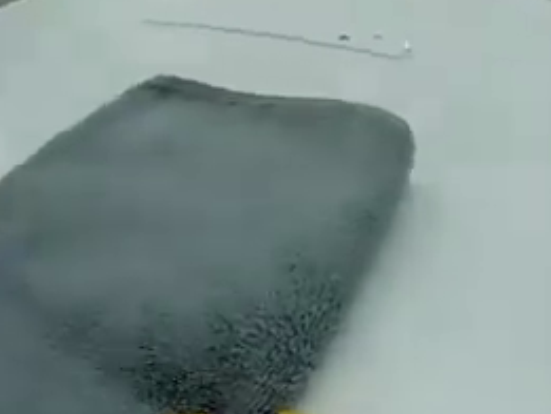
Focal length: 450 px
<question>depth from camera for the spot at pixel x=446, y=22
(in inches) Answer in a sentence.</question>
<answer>The spot at pixel x=446, y=22 is at a depth of 18.6 inches.</answer>
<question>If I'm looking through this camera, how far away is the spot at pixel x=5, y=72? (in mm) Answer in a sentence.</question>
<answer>The camera sees the spot at pixel x=5, y=72 at a depth of 375 millimetres.</answer>
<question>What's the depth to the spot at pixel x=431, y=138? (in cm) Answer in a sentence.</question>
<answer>The spot at pixel x=431, y=138 appears at a camera distance of 26.2 centimetres.</answer>
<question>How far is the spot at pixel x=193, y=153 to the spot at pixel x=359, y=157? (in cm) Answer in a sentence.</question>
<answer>The distance from the spot at pixel x=193, y=153 to the spot at pixel x=359, y=157 is 7.8 centimetres.</answer>
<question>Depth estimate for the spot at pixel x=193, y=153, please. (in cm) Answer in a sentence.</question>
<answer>The spot at pixel x=193, y=153 sits 21.0 centimetres from the camera.</answer>
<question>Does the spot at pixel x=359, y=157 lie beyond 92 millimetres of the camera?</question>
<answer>yes</answer>
